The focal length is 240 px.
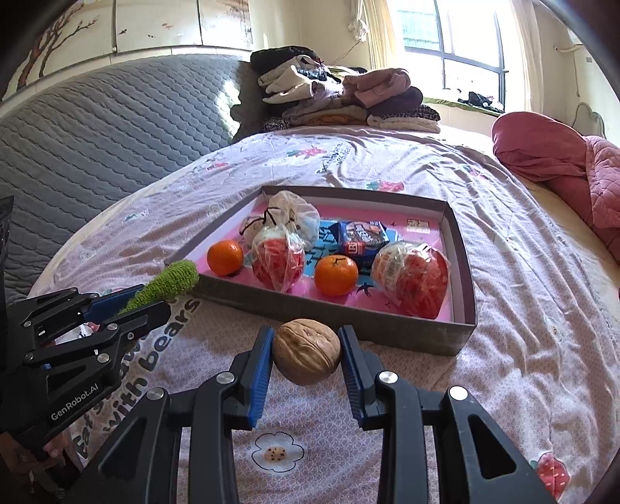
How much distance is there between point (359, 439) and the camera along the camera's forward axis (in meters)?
0.12

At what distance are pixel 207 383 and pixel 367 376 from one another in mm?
56

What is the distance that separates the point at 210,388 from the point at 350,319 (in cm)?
11.7

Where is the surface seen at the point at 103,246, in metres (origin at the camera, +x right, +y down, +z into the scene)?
(-0.402, -0.049, 0.338)

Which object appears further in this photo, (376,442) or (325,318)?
(325,318)

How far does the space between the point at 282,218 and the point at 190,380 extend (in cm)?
18.8

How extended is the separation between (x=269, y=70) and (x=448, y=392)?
1.63 metres

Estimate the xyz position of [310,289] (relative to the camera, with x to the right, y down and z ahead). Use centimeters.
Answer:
(0.2, 1.6, 22.1)

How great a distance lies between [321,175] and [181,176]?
1.491 feet

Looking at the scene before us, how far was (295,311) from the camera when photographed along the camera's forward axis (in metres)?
0.18

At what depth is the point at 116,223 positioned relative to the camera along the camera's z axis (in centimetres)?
41.0

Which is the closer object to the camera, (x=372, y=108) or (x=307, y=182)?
(x=307, y=182)

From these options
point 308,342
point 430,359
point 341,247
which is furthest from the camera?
point 341,247

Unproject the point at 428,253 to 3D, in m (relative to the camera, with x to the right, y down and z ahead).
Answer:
(0.092, -0.013, 0.165)

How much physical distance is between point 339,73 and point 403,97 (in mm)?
803

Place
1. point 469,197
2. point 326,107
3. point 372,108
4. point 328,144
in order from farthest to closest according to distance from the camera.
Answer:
1. point 326,107
2. point 372,108
3. point 328,144
4. point 469,197

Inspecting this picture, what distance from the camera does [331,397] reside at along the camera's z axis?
142 mm

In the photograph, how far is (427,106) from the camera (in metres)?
0.92

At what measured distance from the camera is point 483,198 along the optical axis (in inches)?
13.49

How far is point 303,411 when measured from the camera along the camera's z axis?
136 mm

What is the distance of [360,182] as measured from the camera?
0.43m

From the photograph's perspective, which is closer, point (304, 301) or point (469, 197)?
point (304, 301)

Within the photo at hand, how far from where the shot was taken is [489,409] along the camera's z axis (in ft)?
0.35
